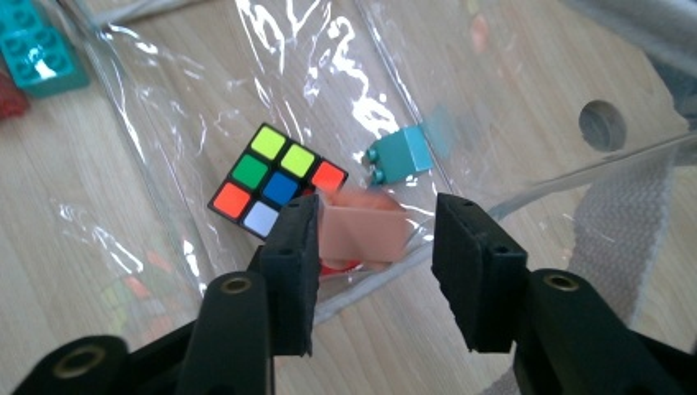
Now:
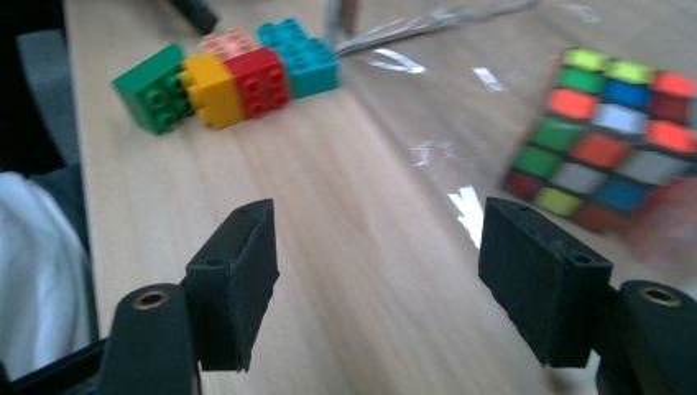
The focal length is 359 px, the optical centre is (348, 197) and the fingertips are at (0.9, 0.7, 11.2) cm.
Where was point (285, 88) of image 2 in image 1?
[17, 99]
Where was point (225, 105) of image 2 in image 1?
out of view
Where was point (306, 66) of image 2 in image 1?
[36, 76]
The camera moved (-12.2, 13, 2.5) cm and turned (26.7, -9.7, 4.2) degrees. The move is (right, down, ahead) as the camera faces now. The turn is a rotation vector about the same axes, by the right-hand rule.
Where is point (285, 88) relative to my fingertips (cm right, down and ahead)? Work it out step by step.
Same point in image 1: (17, 99)
Lens distortion: small
Without the rotation = (17, 99) rotated by (-26.7, 9.7, -4.2) degrees = (116, 291)
Disparity in y = 291 - 88 = 203 px
Pixels from centre = 291 - 197 = 94 px
Depth = (focal length * move down - pixels from centre * move ahead) / disparity = (359 * 13 - 94 * 2.5) / 203 = (4667 - 235) / 203 = 4432 / 203 = 21.8 cm
Right of the camera = (x - centre x) * depth / focal length = (285 - 348) * 21.8 / 359 = -3.8 cm
Down from the camera = (y - centre y) * depth / focal length = (88 - 197) * 21.8 / 359 = -6.6 cm
Offset = (right, down, depth) - fingertips = (-3.8, -6.6, 21.8) - (0.9, 0.7, 11.2) = (-4.7, -7.3, 10.6) cm
Would closing now pinch that exact spot? no
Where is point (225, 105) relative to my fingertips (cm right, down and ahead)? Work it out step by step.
Same point in image 1: out of view, so can't triangulate
Estimated depth ≈ 20.8 cm
Right of the camera = (x - centre x) * depth / focal length = (225 - 348) * 20.8 / 359 = -7.1 cm
Down from the camera = (y - centre y) * depth / focal length = (105 - 197) * 20.8 / 359 = -5.3 cm
Offset = (right, down, depth) - fingertips = (-7.1, -5.3, 20.8) - (0.9, 0.7, 11.2) = (-8.0, -6.0, 9.6) cm
Would closing now pinch that exact spot? no
